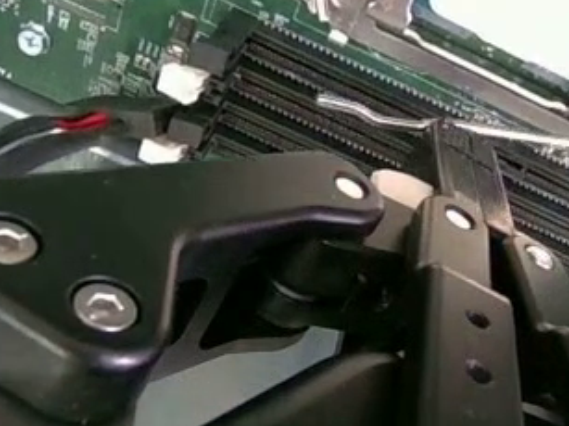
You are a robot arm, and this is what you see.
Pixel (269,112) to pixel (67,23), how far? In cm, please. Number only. 5.2
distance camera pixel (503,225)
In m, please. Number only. 0.129
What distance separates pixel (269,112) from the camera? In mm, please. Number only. 179
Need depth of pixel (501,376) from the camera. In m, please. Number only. 0.083
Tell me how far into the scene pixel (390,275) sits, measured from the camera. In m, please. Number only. 0.115
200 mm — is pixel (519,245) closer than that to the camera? yep
